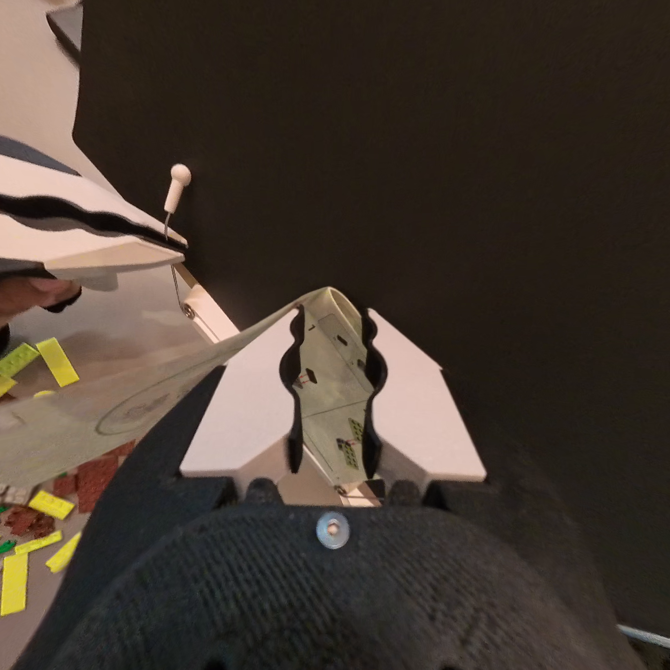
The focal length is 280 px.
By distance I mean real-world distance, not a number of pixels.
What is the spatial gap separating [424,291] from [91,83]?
21.9 cm

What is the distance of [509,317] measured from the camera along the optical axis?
0.365ft

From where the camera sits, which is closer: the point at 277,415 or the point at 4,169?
the point at 277,415

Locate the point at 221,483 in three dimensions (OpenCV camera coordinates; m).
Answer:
(-0.025, 0.032, 0.061)

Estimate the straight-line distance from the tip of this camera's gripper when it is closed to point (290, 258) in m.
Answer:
0.036

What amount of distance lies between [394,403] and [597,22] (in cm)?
10.6

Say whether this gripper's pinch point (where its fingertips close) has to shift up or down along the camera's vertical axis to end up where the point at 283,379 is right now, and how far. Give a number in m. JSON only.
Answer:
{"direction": "down", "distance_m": 0.029}

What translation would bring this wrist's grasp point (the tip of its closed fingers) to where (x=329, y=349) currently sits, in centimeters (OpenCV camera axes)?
(-0.3, 2.3, 1.3)

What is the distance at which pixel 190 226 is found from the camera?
0.182 metres

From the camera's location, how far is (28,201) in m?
0.152

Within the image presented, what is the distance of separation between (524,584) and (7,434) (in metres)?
0.182

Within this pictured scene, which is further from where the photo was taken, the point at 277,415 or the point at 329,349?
the point at 329,349

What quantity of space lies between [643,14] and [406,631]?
0.434ft

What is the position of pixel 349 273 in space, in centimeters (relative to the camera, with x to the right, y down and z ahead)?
(0.7, -3.1, 13.9)

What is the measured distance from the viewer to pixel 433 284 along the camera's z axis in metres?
0.122

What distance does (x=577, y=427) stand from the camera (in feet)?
0.365

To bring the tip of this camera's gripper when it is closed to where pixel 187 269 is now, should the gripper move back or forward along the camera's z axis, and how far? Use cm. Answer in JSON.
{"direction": "forward", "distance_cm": 5.5}

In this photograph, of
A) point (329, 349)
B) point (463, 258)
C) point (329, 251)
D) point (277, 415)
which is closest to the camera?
point (277, 415)

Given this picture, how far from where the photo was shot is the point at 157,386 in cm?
14.8

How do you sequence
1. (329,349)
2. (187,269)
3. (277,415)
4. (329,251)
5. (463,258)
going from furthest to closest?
(187,269)
(329,349)
(329,251)
(463,258)
(277,415)

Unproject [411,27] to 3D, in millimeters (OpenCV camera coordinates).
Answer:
(23, -92, 84)

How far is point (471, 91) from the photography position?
0.278ft

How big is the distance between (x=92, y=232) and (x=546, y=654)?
0.812 feet

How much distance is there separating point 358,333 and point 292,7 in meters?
0.126

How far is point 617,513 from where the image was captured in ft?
0.376

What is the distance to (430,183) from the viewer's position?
0.103 meters

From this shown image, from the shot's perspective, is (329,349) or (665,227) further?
(329,349)
